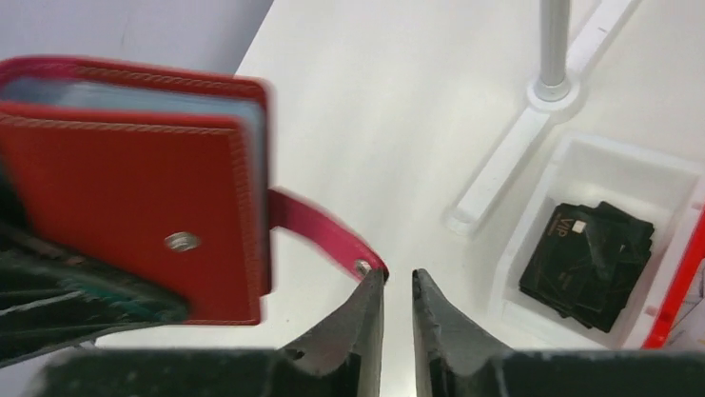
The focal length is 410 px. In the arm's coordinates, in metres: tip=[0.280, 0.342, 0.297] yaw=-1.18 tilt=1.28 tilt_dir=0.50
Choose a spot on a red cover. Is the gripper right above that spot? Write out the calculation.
Red cover: pixel (127, 176)
Where the gripper would land: (505, 347)
Error right in the image ≈ -0.060 m
Error up in the image ≈ 0.020 m
Image right, in the arm's axes = (cos(yaw), sin(yaw)) = (cos(-1.18), sin(-1.18)) = (0.381, -0.925)
Image up, in the arm's axes = (-sin(yaw), cos(yaw)) = (0.925, 0.381)
Move = error right × image right + error up × image up = -0.060 × (0.381, -0.925) + 0.020 × (0.925, 0.381) = (-0.004, 0.063) m
New position = tip + move = (0.280, 0.342) + (-0.004, 0.063) = (0.276, 0.405) m
Distance to move = √((-0.004)² + 0.063²) = 0.063 m
Lined up (within 0.02 m)? 0.063 ≥ 0.02, so no
